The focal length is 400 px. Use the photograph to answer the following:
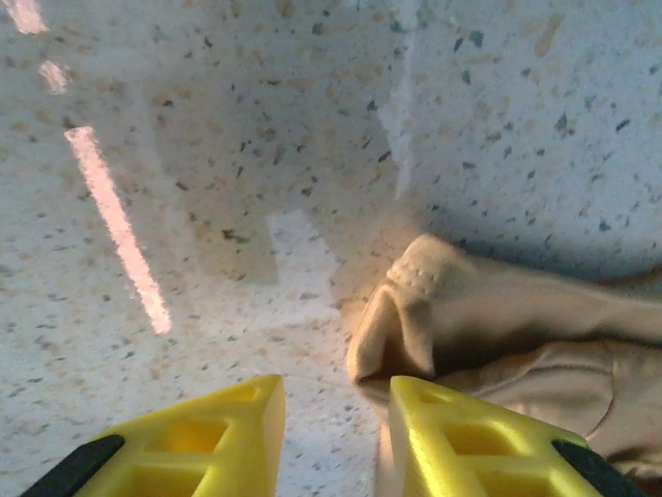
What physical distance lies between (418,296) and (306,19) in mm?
67

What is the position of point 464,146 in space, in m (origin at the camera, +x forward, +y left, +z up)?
(0.090, -0.030, 0.023)

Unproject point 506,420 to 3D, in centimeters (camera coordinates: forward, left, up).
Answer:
(6.9, -3.0, -3.0)

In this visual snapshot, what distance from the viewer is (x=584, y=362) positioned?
0.406ft

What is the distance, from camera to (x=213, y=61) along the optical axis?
73 mm

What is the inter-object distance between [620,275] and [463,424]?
0.084m

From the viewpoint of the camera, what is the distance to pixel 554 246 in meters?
0.110

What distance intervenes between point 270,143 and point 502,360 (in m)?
0.095

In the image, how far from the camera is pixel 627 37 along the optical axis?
8.1cm

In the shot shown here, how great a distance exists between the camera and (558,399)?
130 mm

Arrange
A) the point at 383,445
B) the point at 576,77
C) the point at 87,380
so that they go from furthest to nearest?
the point at 383,445 → the point at 87,380 → the point at 576,77

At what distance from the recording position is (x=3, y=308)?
0.096 metres

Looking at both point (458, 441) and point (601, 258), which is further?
point (601, 258)

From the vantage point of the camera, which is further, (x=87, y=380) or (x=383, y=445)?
(x=383, y=445)

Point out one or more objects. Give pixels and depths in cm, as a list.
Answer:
- tan t-shirt (497, 311): 11.1 cm

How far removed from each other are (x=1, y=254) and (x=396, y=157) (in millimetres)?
90

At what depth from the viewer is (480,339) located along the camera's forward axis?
11.7cm

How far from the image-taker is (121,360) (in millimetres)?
111
